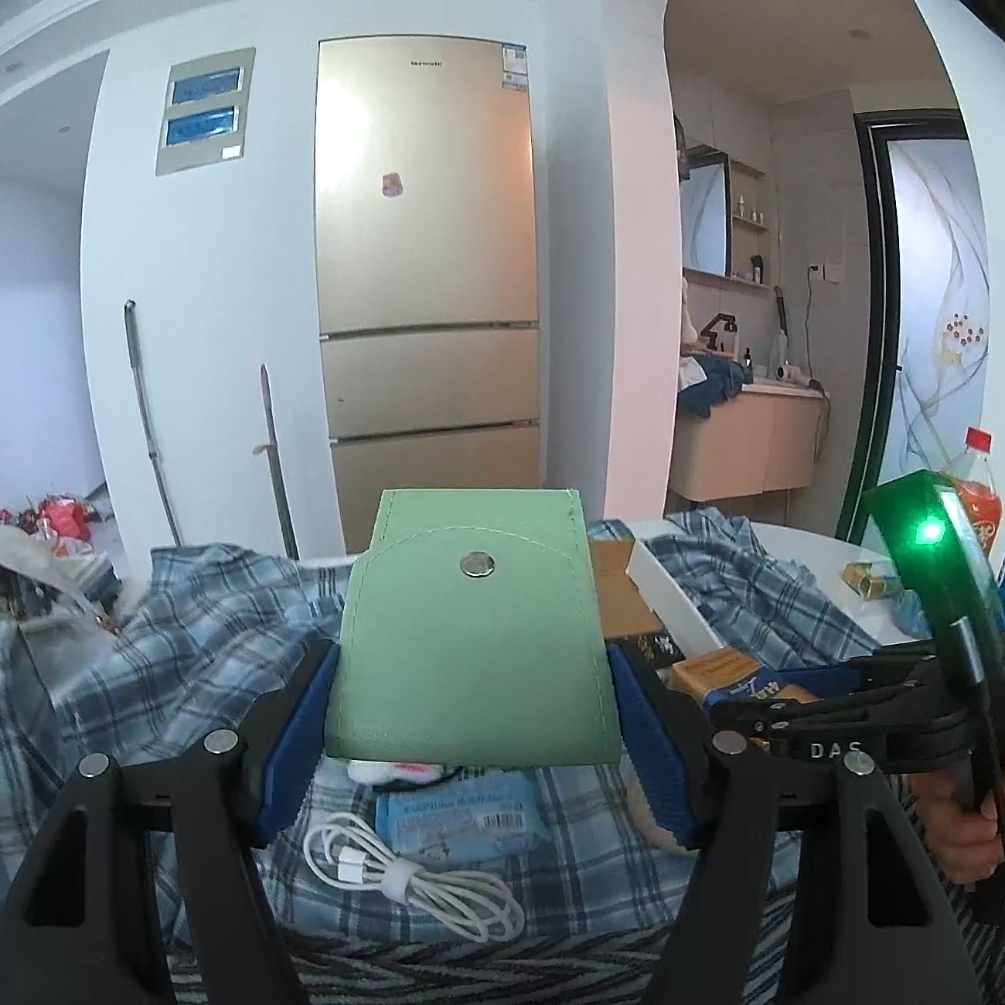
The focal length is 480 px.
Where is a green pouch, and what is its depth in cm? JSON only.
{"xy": [471, 635], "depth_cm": 11.5}
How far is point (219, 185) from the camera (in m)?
1.112
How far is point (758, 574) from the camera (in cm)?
38.0
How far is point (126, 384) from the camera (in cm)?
128.8
